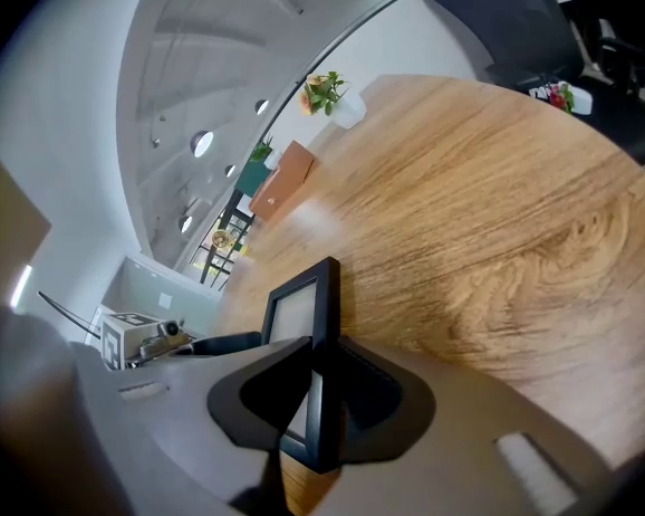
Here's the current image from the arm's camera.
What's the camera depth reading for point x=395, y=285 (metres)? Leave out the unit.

0.10

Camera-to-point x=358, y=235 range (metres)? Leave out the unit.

0.15

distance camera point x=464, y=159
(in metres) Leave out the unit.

0.09

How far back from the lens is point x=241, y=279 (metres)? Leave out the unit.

0.49

